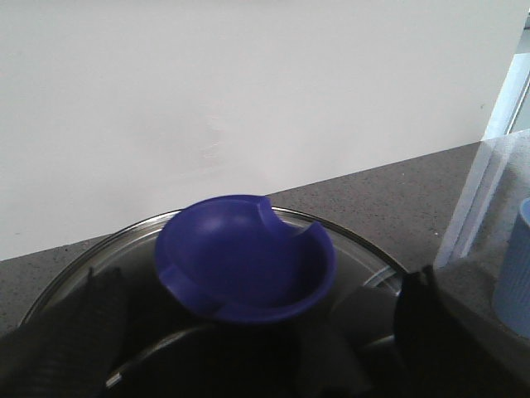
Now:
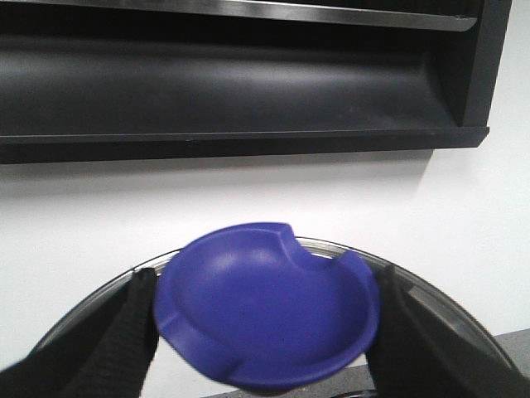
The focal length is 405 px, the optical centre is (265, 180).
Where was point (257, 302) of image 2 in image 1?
moved
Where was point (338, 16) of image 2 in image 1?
out of view
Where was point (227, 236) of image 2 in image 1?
moved
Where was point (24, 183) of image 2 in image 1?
out of view
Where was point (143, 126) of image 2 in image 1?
out of view
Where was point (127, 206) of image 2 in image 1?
out of view
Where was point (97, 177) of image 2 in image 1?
out of view
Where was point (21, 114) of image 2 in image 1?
out of view
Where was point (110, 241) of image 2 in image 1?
out of view
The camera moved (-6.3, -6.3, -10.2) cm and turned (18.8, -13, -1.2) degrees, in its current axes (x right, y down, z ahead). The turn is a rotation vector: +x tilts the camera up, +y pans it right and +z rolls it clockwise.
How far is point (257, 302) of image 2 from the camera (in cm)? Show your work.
Same point in image 1: it moved, so can't triangulate
Depth by eye ≈ 10.7 cm
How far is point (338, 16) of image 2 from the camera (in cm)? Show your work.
Same point in image 1: out of view, so can't triangulate
Depth by eye ≈ 36.8 cm
